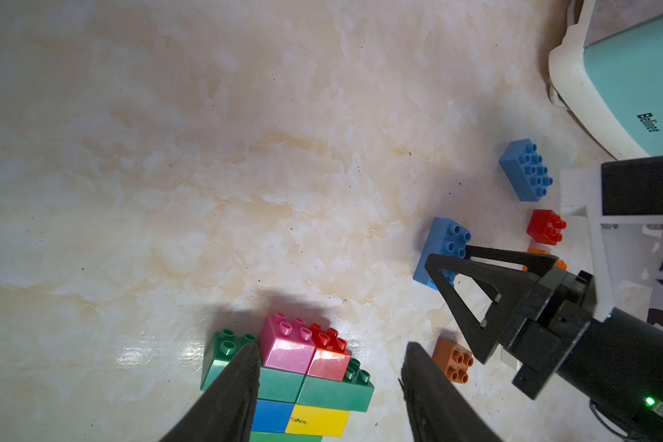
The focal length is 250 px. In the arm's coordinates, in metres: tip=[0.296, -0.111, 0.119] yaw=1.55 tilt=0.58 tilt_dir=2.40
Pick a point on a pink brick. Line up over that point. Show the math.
Pink brick: at (286, 344)
Going straight down, the gripper lands at: (272, 282)
Gap right in the picture ≈ 0.004 m
Gap up in the picture ≈ -0.032 m
Picture right, in the arm's axes = (cos(yaw), sin(yaw)) = (cos(1.55), sin(1.55)) = (0.021, 1.000)
Picture up, in the arm's axes = (-sin(yaw), cos(yaw)) = (-1.000, 0.021)
Move = gap right × picture right + gap up × picture up = 0.004 × (0.021, 1.000) + (-0.032) × (-1.000, 0.021) = (0.032, 0.003) m
Target = tip + move = (0.296, -0.111) + (0.032, 0.003) = (0.328, -0.108) m
Length of the move = √(0.032² + 0.003²) = 0.032 m
Lined up before moving (within 0.02 m)? 0.032 ≥ 0.02, so no
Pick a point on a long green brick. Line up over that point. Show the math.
Long green brick: at (346, 394)
Going straight down, the gripper lands at: (272, 282)
Gap right in the picture ≈ 0.049 m
Gap up in the picture ≈ -0.078 m
Picture right, in the arm's axes = (cos(yaw), sin(yaw)) = (cos(1.55), sin(1.55)) = (0.021, 1.000)
Picture up, in the arm's axes = (-sin(yaw), cos(yaw)) = (-1.000, 0.021)
Move = gap right × picture right + gap up × picture up = 0.049 × (0.021, 1.000) + (-0.078) × (-1.000, 0.021) = (0.079, 0.047) m
Target = tip + move = (0.296, -0.111) + (0.079, 0.047) = (0.375, -0.064) m
Length of the move = √(0.079² + 0.047²) = 0.092 m
Lined up before moving (within 0.02 m)? 0.092 ≥ 0.02, so no
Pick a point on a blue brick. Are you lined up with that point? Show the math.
Blue brick: at (527, 174)
Going straight down, the gripper lands at: (272, 282)
Gap right in the picture ≈ 0.279 m
Gap up in the picture ≈ 0.085 m
Picture right, in the arm's axes = (cos(yaw), sin(yaw)) = (cos(1.55), sin(1.55)) = (0.021, 1.000)
Picture up, in the arm's axes = (-sin(yaw), cos(yaw)) = (-1.000, 0.021)
Move = gap right × picture right + gap up × picture up = 0.279 × (0.021, 1.000) + 0.085 × (-1.000, 0.021) = (-0.079, 0.281) m
Target = tip + move = (0.296, -0.111) + (-0.079, 0.281) = (0.217, 0.170) m
Length of the move = √((-0.079)² + 0.281²) = 0.292 m
Lined up (within 0.02 m)? 0.292 ≥ 0.02, so no
